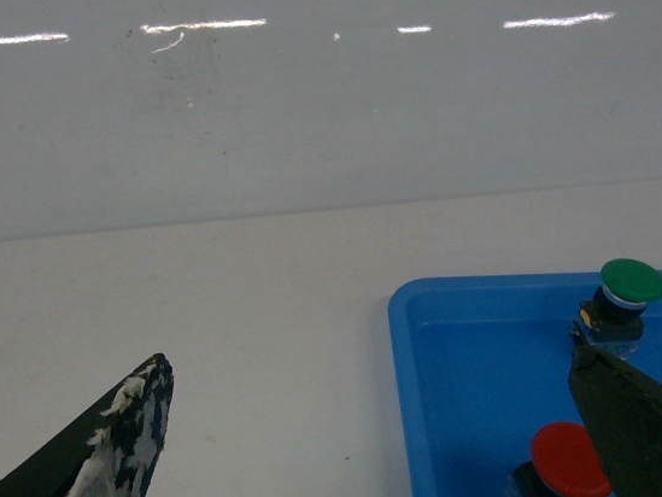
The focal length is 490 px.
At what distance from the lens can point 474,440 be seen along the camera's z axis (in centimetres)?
31.1

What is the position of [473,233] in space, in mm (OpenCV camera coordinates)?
(139, -14, 478)

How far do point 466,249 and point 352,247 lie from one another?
106 mm

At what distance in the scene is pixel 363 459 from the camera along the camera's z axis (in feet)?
1.005

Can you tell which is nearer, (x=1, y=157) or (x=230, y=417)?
(x=230, y=417)

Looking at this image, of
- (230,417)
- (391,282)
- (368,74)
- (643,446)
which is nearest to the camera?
(643,446)

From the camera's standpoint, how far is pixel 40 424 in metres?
0.337

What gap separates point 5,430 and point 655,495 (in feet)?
1.274

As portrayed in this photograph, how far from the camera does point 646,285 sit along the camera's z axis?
0.308m

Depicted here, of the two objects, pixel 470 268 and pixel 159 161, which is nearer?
pixel 470 268

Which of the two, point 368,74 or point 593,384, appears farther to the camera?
point 368,74

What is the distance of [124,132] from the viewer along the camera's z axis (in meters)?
0.484

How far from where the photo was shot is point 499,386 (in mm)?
341

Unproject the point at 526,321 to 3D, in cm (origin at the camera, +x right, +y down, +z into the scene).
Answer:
(15.4, 5.8, 38.3)

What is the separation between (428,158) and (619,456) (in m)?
0.461

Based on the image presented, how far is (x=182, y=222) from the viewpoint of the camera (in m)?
0.530

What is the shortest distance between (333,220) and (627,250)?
27.9cm

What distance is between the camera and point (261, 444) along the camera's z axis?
31.7cm

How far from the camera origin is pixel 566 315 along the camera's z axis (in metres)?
0.383

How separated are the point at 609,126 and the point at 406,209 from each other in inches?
9.53

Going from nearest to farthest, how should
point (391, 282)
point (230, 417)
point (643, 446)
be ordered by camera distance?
point (643, 446) → point (230, 417) → point (391, 282)

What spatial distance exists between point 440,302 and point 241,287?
172mm

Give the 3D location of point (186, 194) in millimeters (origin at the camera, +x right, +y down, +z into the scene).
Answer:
(-152, -56, 518)
